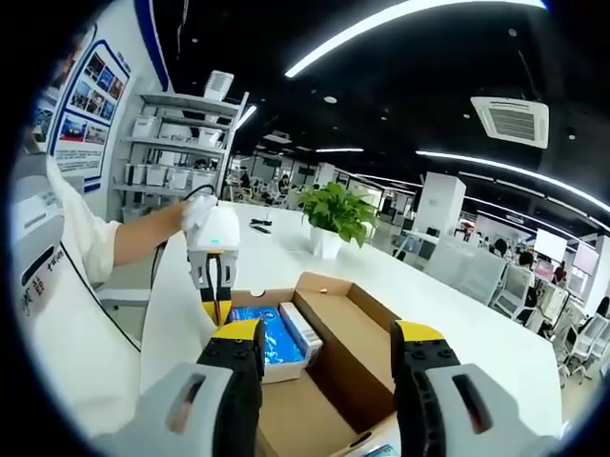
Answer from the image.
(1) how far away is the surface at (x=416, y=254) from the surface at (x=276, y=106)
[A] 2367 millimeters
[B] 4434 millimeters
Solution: B
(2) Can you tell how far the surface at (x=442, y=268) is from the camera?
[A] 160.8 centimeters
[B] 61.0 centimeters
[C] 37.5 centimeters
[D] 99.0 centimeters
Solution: D
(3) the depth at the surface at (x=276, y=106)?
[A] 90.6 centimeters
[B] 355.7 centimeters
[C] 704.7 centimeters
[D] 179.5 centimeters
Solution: B
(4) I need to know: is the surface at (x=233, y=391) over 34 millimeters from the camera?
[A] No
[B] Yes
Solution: B
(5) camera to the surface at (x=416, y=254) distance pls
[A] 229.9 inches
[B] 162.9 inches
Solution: B
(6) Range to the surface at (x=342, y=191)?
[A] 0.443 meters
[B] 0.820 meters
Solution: B
